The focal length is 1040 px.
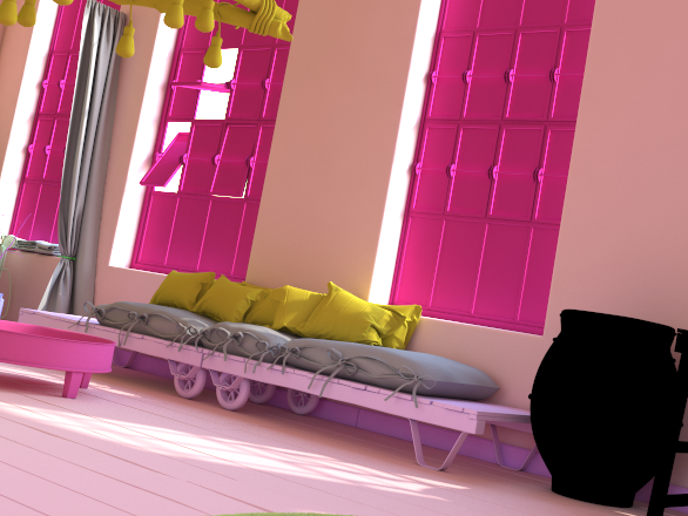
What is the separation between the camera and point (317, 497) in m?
3.61

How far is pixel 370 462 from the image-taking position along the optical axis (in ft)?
15.6

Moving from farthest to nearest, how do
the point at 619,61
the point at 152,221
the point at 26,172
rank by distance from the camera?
the point at 26,172 > the point at 152,221 > the point at 619,61

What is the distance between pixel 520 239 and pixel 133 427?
251 cm

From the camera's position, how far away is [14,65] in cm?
942

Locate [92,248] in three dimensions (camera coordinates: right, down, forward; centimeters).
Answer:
(-194, -8, 814)

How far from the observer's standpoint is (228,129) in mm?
7761

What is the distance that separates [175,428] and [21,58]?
18.6ft

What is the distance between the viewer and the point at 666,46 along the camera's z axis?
17.4 feet

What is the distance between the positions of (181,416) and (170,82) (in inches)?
147

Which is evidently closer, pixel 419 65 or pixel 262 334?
pixel 262 334

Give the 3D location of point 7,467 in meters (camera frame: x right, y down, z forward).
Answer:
(-1.01, 0.63, 3.24)

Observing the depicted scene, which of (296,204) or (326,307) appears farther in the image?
(296,204)

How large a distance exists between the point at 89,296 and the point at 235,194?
148 cm

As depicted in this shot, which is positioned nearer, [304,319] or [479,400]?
[479,400]

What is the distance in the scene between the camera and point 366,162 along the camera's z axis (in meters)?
6.52

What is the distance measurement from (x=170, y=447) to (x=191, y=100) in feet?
14.3

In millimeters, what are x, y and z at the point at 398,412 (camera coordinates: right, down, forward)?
(264, 741, 5044)

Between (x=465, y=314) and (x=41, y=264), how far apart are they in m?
4.05

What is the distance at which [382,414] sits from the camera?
610 cm

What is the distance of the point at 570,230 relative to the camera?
18.1 feet

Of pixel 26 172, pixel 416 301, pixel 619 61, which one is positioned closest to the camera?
pixel 619 61

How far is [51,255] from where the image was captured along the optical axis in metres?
8.91
